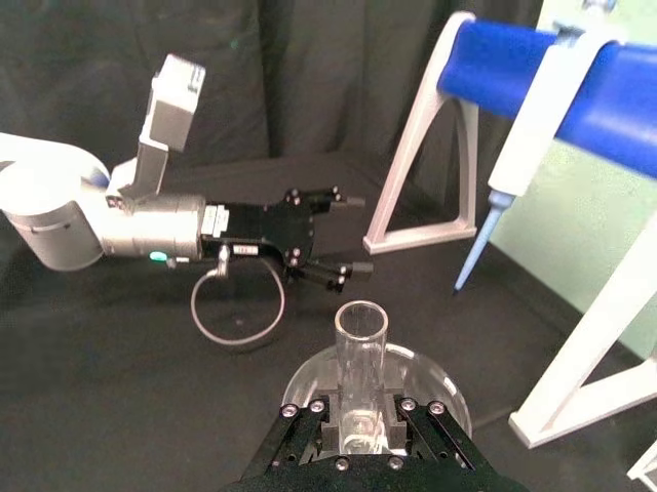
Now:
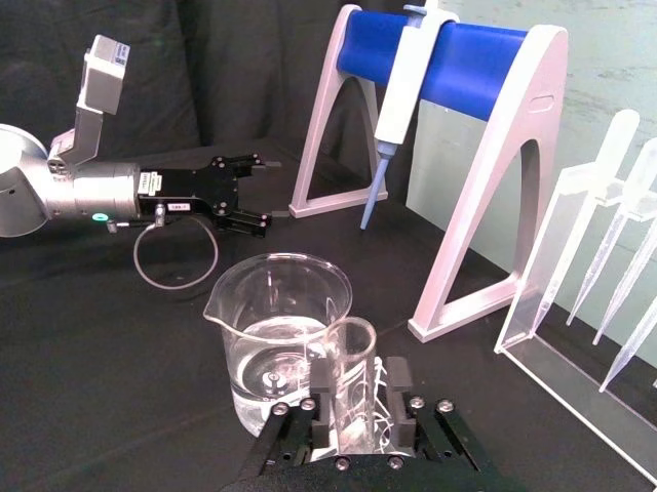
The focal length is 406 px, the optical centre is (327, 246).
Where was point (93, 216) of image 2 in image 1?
[151, 255]
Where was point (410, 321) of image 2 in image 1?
[512, 415]
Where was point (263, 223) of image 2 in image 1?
[341, 278]
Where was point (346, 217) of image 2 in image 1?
[427, 257]
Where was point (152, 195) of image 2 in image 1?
[217, 236]
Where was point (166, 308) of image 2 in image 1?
[222, 360]
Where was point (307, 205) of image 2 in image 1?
[384, 239]
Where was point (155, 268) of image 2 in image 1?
[214, 306]
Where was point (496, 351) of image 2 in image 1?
[631, 475]
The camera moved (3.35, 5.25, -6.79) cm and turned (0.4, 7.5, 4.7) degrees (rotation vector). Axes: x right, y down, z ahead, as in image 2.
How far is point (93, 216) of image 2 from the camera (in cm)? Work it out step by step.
Same point in image 1: (151, 255)
Lens distortion: small
With the camera's turn undone = (151, 255) rotated by (-0.4, -7.5, -4.7) degrees = (85, 276)
Parallax in y = 276 - 216 = 60 px
Pixels from centre = 276 - 246 = 30 px
Depth = (focal length * move down - pixels from centre * move ahead) / parallax = (406 * 5.25 - 30 * (-6.79)) / 60 = (2131.5 - (-203.7)) / 60 = 2335.2 / 60 = 38.9 cm
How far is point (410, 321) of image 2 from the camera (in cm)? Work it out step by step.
Same point in image 1: (512, 415)
Lens distortion: small
With the camera's turn undone = (512, 415) rotated by (-0.4, -7.5, -4.7) degrees = (464, 397)
Parallax in y = 397 - 321 = 76 px
Pixels from centre = 397 - 246 = 151 px
Depth = (focal length * move down - pixels from centre * move ahead) / parallax = (406 * 5.25 - 151 * (-6.79)) / 76 = (2131.5 - (-1025.29)) / 76 = 3156.79 / 76 = 41.5 cm
